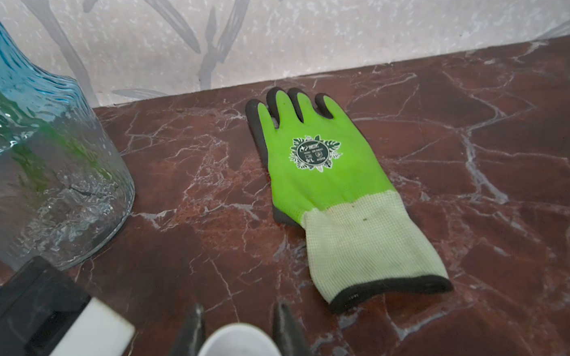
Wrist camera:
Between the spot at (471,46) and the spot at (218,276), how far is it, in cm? 46.0 cm
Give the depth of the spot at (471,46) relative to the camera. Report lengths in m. 0.434 m
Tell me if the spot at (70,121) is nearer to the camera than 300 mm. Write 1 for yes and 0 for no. 1
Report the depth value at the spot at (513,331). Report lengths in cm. 17.7 cm
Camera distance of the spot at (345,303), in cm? 17.8 cm
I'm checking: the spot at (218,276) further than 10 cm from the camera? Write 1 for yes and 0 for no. 1
